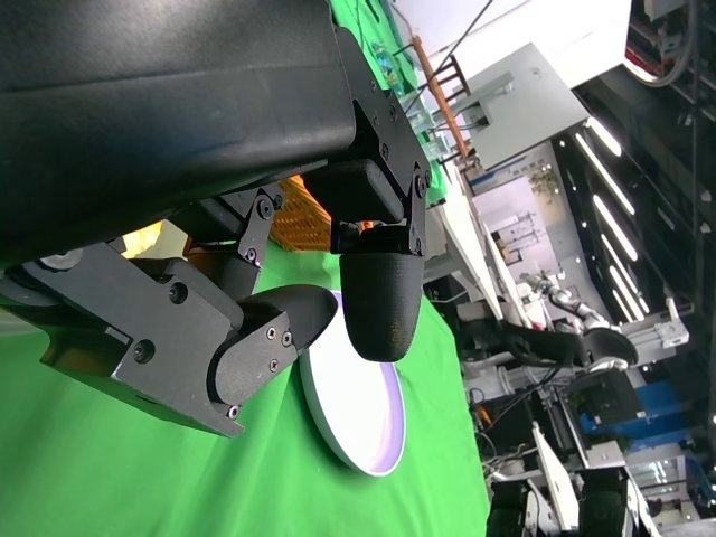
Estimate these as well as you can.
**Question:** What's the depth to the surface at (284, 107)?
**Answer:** The surface at (284, 107) sits about 71 millimetres away.

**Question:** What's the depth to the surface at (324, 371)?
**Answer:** The surface at (324, 371) sits about 446 millimetres away.

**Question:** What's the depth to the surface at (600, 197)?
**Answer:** The surface at (600, 197) sits about 5300 millimetres away.

